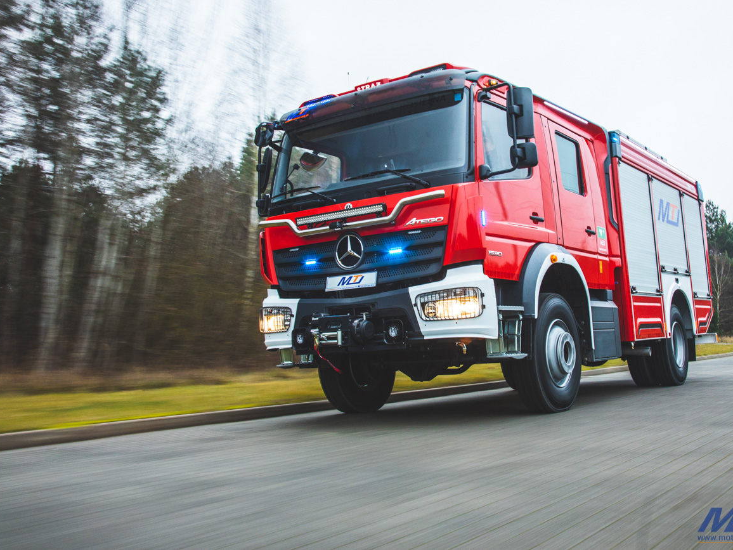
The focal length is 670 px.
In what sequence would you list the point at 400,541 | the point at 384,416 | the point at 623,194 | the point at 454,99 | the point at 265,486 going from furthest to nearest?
the point at 623,194, the point at 384,416, the point at 454,99, the point at 265,486, the point at 400,541

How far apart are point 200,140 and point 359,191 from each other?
374 inches

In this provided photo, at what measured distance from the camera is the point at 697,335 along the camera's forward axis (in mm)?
11434

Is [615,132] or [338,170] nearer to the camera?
[338,170]

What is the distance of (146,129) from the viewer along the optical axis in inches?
540

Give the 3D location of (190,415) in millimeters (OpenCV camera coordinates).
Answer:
(-1900, 1513, 7262)

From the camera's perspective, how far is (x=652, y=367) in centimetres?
1060

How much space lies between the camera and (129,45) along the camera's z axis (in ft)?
44.6

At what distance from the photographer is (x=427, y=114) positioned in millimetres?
6564

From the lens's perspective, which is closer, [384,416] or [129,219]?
[384,416]

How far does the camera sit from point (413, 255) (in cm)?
624

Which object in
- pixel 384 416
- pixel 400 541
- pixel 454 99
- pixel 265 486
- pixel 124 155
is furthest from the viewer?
pixel 124 155

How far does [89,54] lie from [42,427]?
8858 millimetres

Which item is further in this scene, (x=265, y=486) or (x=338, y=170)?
(x=338, y=170)

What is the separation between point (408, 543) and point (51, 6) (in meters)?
12.3

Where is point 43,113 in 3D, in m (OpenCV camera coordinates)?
(-5.84, -2.91, 12.18)

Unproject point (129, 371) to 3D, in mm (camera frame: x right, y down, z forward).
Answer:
(-4833, 1962, 13700)

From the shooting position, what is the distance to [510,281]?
21.2 ft

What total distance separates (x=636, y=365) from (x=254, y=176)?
9.98 meters

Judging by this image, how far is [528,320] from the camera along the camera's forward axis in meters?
6.65

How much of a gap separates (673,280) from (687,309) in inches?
37.8

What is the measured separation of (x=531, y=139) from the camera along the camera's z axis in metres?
7.06

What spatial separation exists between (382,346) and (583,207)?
3.34 meters
